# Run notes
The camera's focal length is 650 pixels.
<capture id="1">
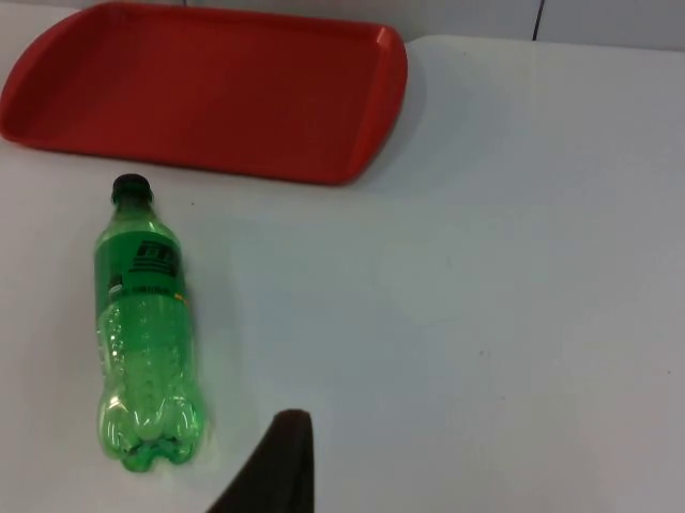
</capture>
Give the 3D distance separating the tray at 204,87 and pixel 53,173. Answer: 0.173 m.
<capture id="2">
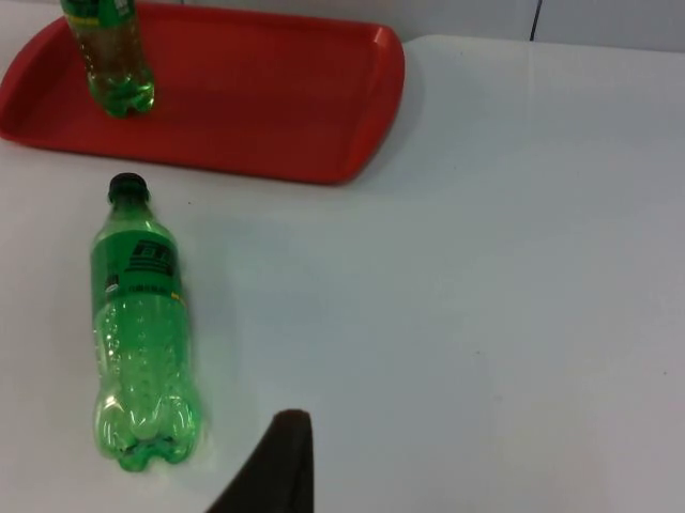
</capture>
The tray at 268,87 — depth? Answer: 0.664 m.
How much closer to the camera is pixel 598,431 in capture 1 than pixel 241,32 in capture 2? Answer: 0.306 m.
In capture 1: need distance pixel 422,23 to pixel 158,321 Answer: 0.479 m.
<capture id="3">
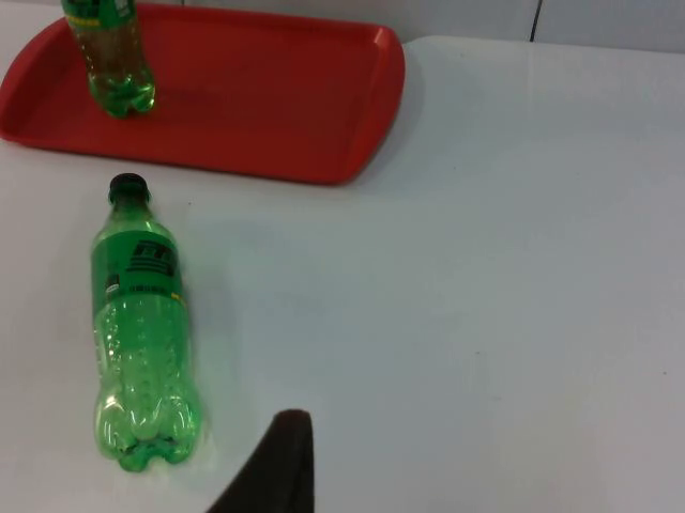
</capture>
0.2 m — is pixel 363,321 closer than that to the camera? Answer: No.
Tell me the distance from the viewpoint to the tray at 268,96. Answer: 0.656 m.
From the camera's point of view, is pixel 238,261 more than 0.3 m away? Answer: Yes.
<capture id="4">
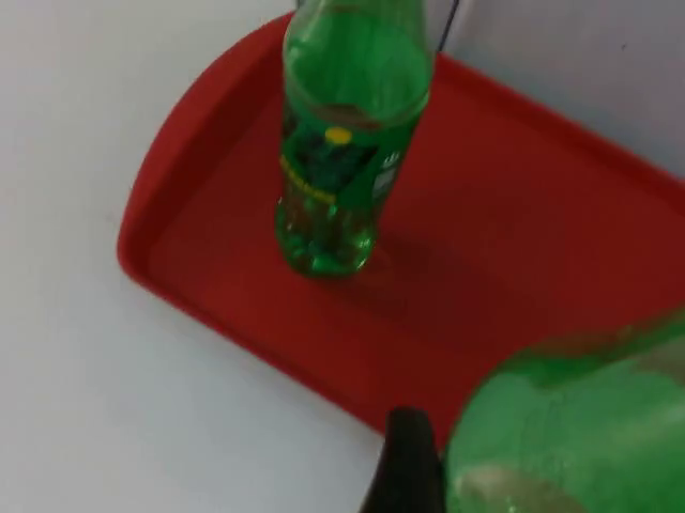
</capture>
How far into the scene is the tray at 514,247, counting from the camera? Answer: 0.445 m.
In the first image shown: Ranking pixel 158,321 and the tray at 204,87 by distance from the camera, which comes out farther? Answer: The tray at 204,87.
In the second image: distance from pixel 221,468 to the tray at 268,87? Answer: 0.403 m.
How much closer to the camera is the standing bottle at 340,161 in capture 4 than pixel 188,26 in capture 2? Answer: 0.451 m.
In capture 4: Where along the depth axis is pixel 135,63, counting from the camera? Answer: 0.476 m.
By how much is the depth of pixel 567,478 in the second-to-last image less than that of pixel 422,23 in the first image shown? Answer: 0.320 m.
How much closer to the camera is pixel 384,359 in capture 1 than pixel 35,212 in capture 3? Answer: 0.097 m.
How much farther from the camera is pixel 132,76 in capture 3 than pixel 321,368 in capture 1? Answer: 0.152 m.
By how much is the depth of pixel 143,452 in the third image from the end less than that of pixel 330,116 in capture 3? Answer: 0.242 m.
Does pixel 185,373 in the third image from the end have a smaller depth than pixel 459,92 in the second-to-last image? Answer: Yes.
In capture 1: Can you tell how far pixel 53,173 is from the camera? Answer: 0.591 m.
